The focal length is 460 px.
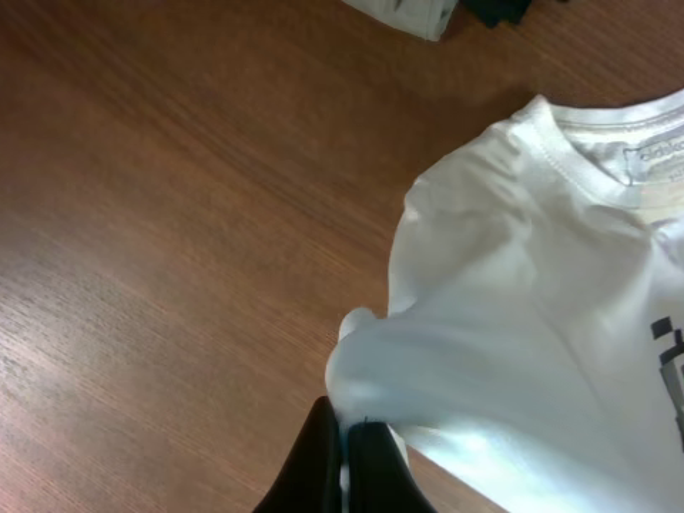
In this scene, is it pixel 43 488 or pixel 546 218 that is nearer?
pixel 546 218

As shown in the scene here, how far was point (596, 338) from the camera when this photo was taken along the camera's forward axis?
0.287 m

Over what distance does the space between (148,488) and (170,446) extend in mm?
34

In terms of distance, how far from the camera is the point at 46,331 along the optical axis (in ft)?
1.052

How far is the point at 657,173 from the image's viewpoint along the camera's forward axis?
0.960 ft

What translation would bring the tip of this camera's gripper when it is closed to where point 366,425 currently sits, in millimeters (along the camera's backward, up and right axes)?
(17, 5, 3)

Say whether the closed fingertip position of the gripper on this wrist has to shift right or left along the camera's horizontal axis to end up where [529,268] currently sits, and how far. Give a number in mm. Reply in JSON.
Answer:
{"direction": "right", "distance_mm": 119}

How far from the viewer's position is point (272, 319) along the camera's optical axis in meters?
0.310

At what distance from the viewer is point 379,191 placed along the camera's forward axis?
304 mm

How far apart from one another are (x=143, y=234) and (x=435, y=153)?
0.665 feet

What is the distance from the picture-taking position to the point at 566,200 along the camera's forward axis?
0.982 feet

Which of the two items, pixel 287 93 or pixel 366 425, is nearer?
pixel 366 425

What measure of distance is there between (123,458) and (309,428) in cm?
30.3

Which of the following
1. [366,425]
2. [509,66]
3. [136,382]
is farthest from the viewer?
[136,382]

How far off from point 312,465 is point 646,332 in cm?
30.5

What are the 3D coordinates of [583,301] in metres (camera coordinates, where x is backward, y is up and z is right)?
(-0.289, -0.028, 0.153)

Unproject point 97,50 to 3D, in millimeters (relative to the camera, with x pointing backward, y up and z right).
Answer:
(-314, 139, -165)

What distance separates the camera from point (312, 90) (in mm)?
305

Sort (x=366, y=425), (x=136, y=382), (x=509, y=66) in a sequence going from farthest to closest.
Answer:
(x=136, y=382) → (x=509, y=66) → (x=366, y=425)

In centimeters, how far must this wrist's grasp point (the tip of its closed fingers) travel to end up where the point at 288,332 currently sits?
21.9

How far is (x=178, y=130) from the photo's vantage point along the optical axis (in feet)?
1.022

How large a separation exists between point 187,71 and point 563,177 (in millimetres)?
259

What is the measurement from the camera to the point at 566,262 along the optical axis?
29.3 cm

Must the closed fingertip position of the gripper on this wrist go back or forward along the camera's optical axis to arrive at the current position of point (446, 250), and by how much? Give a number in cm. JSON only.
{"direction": "forward", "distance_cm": 19.9}

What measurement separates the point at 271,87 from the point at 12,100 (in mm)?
180

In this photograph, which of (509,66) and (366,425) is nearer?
(366,425)

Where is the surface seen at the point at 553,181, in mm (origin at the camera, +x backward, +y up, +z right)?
(-300, 49, 139)
